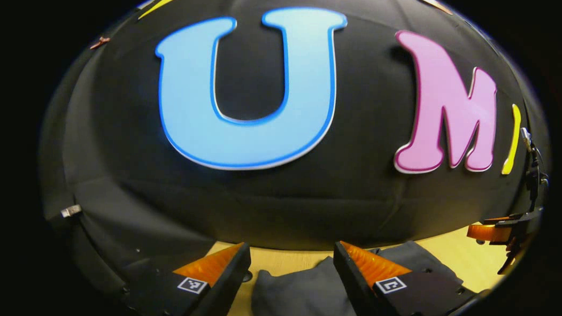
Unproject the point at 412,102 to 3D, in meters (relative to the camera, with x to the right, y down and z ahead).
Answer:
(0.203, -0.106, 0.198)

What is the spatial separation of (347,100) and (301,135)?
8.9 centimetres

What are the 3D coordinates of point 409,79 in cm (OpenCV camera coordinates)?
(19.6, -14.6, 18.5)

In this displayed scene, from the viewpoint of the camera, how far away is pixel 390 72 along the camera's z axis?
19.2cm

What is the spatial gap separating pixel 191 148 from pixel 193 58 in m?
0.183

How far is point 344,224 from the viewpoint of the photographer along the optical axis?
0.319 m

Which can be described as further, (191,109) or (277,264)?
(277,264)

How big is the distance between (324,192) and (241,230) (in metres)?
0.238

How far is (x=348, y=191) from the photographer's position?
10.81 inches

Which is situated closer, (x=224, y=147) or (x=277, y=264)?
(x=224, y=147)

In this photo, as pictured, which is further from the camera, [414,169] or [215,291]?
[414,169]

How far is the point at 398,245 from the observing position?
0.350 m

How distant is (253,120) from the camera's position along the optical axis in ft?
0.790

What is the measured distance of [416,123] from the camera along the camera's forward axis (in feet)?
0.672

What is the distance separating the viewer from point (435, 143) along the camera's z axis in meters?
0.207

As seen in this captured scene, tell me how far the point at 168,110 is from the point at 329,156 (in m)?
0.288

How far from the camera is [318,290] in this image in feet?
0.887

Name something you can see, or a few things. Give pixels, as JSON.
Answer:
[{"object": "dark grey garment", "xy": [302, 305]}, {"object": "light wooden table", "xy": [463, 254]}]
